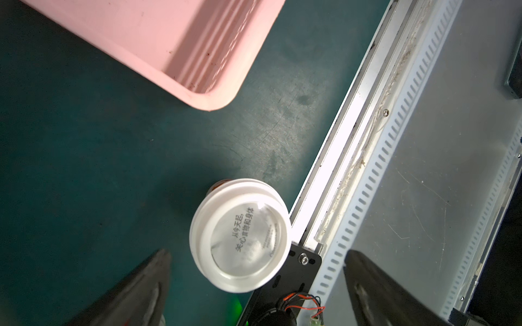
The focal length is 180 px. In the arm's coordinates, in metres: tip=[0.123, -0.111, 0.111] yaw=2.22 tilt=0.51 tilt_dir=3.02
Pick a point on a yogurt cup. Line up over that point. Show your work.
Yogurt cup: pixel (240, 226)
Spot straight below the gripper: (242, 233)
Offset right in the image ≈ -0.001 m
Offset up in the image ≈ 0.005 m
Image right, in the arm's axes = (cos(yaw), sin(yaw)) = (cos(2.22), sin(2.22)) = (-0.605, 0.797)
Image up, in the arm's axes = (-sin(yaw), cos(yaw)) = (-0.797, -0.605)
Move = offset right * image right + offset up * image up = -0.001 * (-0.605, 0.797) + 0.005 * (-0.797, -0.605) = (-0.003, -0.004) m
New position = tip + move = (0.123, -0.111) + (-0.003, -0.004) = (0.120, -0.115) m
Length of the move = sqrt((-0.003)^2 + (-0.004)^2) = 0.005 m
Already lined up (within 0.02 m)? 0.005 < 0.02, so yes
